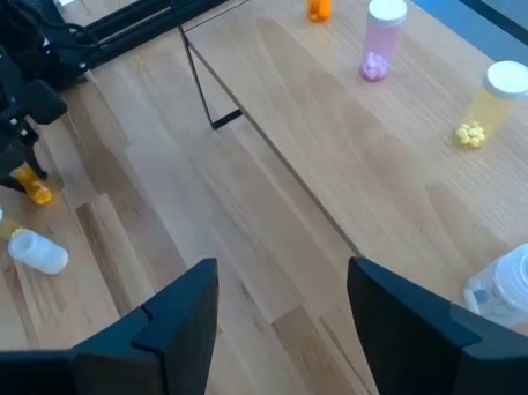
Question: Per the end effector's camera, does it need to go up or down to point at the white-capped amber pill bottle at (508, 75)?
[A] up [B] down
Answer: [A] up

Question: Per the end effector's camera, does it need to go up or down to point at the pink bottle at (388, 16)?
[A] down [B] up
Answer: [B] up

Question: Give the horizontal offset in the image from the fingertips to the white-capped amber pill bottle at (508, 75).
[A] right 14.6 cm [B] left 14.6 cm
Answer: [A] right 14.6 cm

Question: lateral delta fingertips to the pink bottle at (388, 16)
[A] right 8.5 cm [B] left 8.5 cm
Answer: [A] right 8.5 cm

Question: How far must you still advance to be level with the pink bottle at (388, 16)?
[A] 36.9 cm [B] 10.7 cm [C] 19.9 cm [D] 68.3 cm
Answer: [C] 19.9 cm

